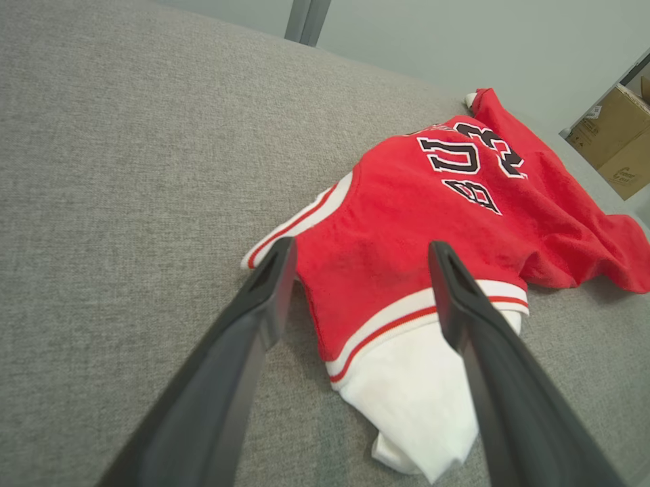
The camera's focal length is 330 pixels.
As the crow flies, the point at [90, 177] to the cardboard box @ [630, 145] is 48.8in.
Of the point at [22, 436] and the cardboard box @ [630, 145], the one nearer the lens is the point at [22, 436].
The point at [261, 320] and the point at [49, 304] differ in depth, and the closer of them is the point at [261, 320].
Between the point at [138, 200] and the point at [439, 114], the one that comes first in depth is the point at [138, 200].
